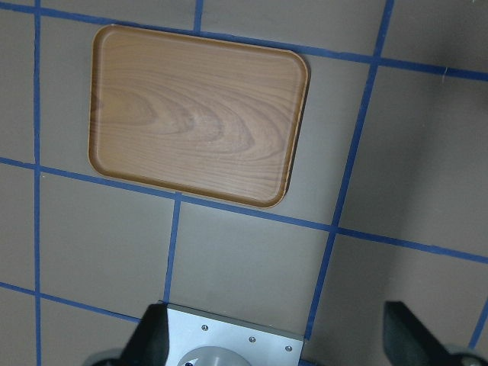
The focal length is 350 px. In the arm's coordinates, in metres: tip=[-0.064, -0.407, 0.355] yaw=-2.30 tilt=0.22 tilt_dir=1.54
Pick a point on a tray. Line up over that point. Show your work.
Tray: at (194, 114)
Where the gripper would land: (296, 164)
Error right in the image ~ -0.146 m
Error up in the image ~ 0.071 m
Image right, in the arm's axes = (cos(yaw), sin(yaw)) = (cos(-2.30), sin(-2.30)) = (-0.666, -0.746)
Image up, in the arm's axes = (-sin(yaw), cos(yaw)) = (0.746, -0.666)
Move = error right * image right + error up * image up = -0.146 * (-0.666, -0.746) + 0.071 * (0.746, -0.666) = (0.150, 0.062) m
Target = tip + move = (-0.064, -0.407) + (0.150, 0.062) = (0.086, -0.345) m
Length of the move = sqrt(0.150**2 + 0.062**2) = 0.162 m
Lined up before moving (within 0.02 m)? 0.162 >= 0.02, so no
